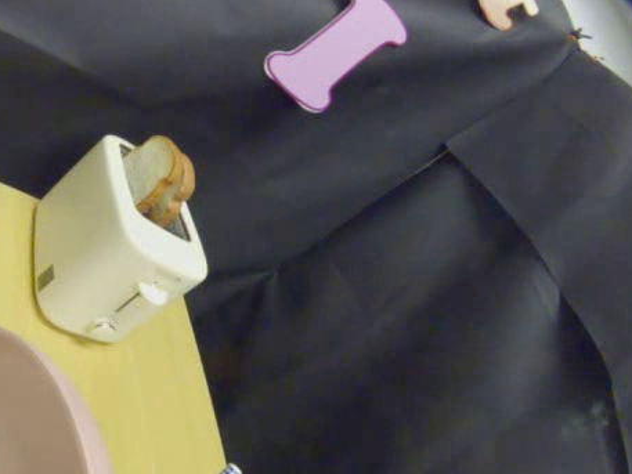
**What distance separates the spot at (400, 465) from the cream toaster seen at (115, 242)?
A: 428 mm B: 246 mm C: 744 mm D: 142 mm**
C

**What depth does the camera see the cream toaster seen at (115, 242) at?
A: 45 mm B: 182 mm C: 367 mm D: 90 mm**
C

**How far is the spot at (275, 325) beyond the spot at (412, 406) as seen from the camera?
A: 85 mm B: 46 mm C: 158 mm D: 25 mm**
C

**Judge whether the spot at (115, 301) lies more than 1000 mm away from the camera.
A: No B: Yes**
A

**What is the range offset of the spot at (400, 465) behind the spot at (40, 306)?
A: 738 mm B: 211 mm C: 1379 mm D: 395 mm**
D

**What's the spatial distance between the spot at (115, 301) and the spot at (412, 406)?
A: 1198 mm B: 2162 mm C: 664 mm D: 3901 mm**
C

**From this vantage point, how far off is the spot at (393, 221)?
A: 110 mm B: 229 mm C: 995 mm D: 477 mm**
C

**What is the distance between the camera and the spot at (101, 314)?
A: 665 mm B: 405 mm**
B

